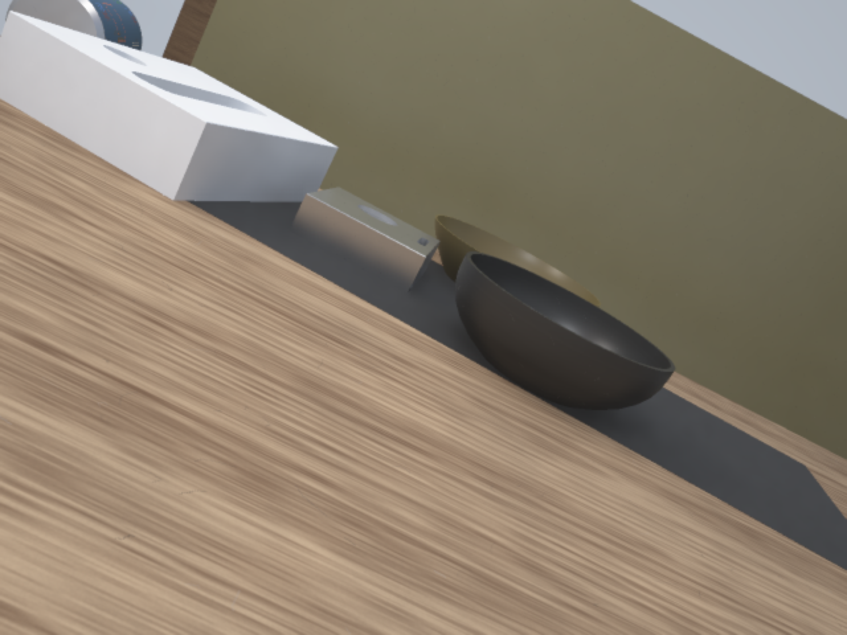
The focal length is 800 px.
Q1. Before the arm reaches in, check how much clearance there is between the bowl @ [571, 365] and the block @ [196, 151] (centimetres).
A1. 14.9 cm.

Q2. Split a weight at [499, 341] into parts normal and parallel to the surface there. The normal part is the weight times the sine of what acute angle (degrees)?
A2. 35°.

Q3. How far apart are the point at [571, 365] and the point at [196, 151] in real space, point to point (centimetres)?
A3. 23.2 cm.

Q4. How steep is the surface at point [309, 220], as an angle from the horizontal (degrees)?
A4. 90°.

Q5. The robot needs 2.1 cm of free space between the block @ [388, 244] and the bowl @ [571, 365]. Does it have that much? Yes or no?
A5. Yes.

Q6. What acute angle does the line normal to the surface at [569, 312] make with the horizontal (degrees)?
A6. 11°.

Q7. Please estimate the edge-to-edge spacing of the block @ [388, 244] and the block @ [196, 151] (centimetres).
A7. 2.6 cm.

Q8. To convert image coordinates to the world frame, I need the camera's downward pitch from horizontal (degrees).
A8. 14°.

